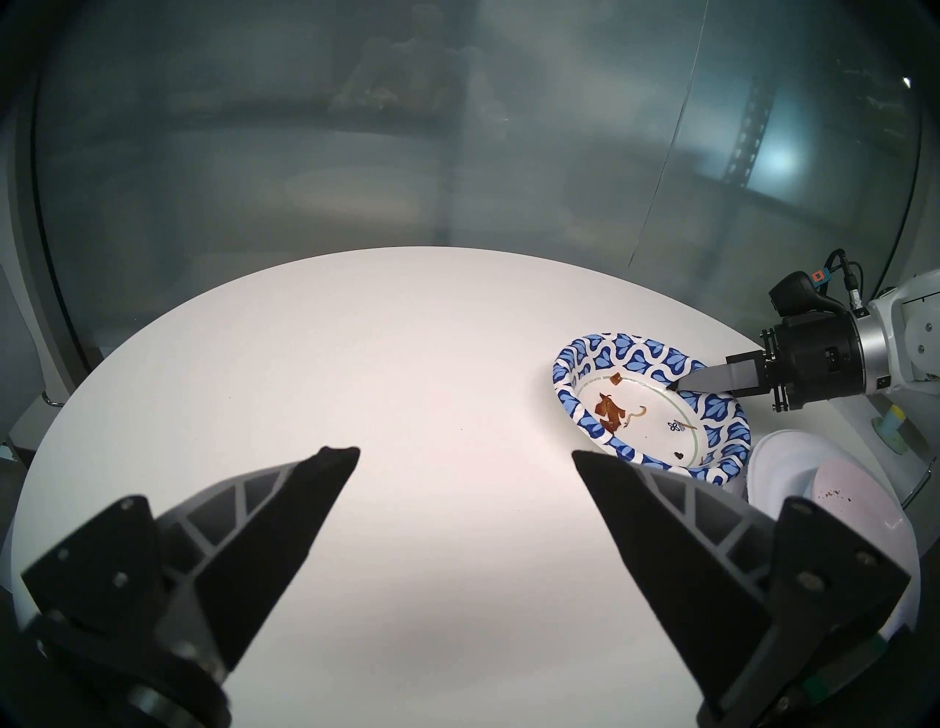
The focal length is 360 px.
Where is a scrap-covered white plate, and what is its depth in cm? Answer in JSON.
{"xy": [611, 377], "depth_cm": 38.3}
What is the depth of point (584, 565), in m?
0.219
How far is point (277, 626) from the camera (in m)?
0.161
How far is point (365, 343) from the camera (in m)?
0.380
